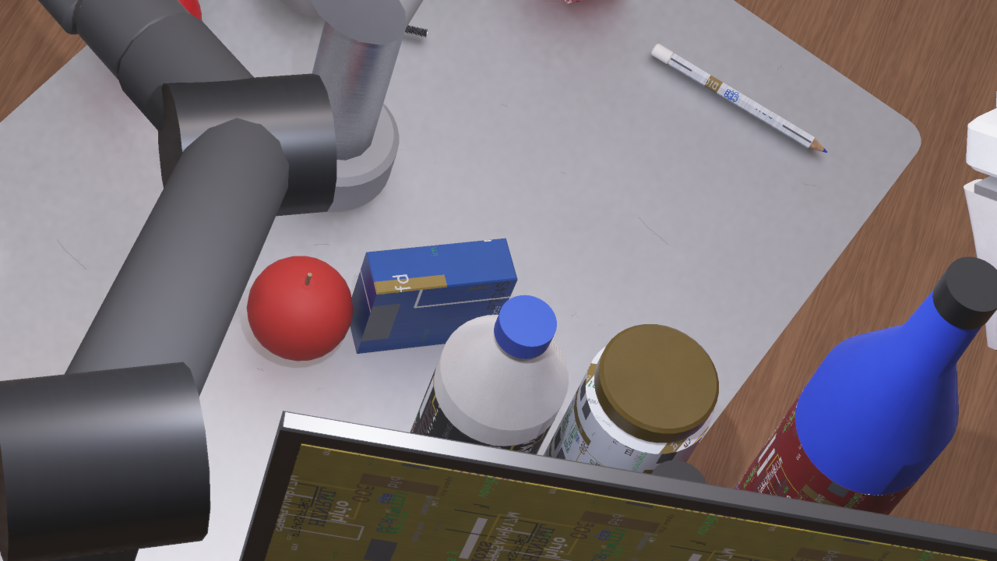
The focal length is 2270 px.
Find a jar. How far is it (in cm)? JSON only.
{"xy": [639, 402], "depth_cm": 119.2}
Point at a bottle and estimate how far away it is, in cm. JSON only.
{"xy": [879, 403], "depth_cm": 112.8}
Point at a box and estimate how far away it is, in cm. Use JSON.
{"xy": [428, 292], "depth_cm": 127.9}
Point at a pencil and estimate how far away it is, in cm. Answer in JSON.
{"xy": [736, 97], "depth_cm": 147.5}
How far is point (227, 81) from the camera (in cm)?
105.6
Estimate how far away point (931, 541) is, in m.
0.863
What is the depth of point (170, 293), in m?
0.893
